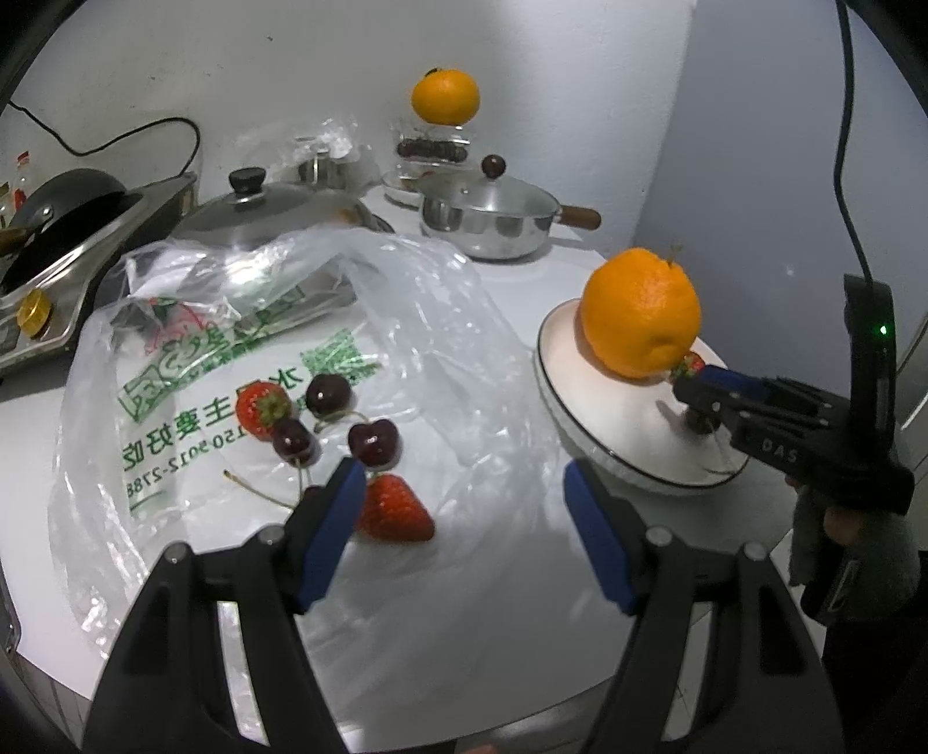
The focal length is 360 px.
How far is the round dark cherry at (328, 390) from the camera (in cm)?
21.1
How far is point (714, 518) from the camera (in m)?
0.185
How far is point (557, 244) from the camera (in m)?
0.450
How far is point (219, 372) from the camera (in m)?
0.220
